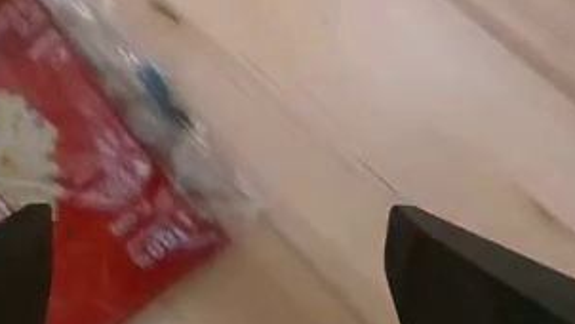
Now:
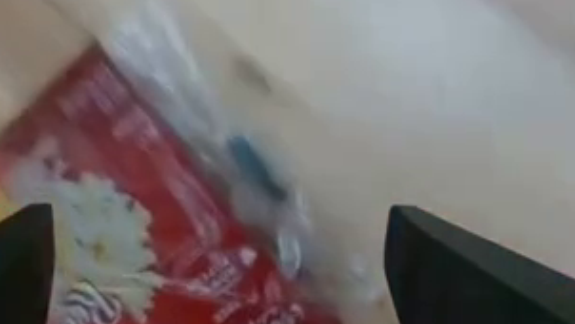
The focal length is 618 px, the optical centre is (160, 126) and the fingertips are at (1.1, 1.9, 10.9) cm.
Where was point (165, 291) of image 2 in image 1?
[66, 201]
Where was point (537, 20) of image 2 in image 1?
out of view
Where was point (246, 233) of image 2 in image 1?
[145, 151]
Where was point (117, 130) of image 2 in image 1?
[32, 52]
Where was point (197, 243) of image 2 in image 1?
[98, 158]
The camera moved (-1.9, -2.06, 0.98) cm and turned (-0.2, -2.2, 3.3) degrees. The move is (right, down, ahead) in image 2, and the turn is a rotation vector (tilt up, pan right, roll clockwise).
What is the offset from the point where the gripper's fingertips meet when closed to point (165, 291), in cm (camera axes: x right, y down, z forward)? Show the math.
Same point in image 1: (66, 201)
Lens distortion: small
Corrected for the turn = (66, 201) rotated by (0.2, 2.2, -3.3) degrees = (95, 203)
Parallax in y = 203 - 291 = -88 px
Pixels from centre = 203 - 126 = 77 px
Depth = (focal length * move down - pixels from centre * move ahead) / parallax = (618 * (-2.06) - 77 * 0.98) / (-88) = (-1273.08 - 75.46) / (-88) = -1348.54 / (-88) = 15.3 cm
Right of the camera = (x - centre x) * depth / focal length = (165 - 160) * 15.3 / 618 = 0.1 cm
Down from the camera = (y - centre y) * depth / focal length = (291 - 126) * 15.3 / 618 = 4.1 cm
From the fingertips = (right, down, depth) - fingertips = (0.1, 4.1, 15.3) - (1.1, 1.9, 10.9) = (-1.0, 2.2, 4.4) cm
Would the fingertips close on that exact spot? no
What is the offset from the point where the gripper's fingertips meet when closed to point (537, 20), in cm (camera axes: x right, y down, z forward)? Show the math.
Same point in image 1: out of view, so can't triangulate
Depth by eye ~ 13.1 cm
Right of the camera = (x - centre x) * depth / focal length = (537 - 160) * 13.1 / 618 = 8.0 cm
Down from the camera = (y - centre y) * depth / focal length = (20 - 126) * 13.1 / 618 = -2.2 cm
From the fingertips = (right, down, depth) - fingertips = (8.0, -2.2, 13.1) - (1.1, 1.9, 10.9) = (6.9, -4.1, 2.2) cm
Would the fingertips close on that exact spot? no
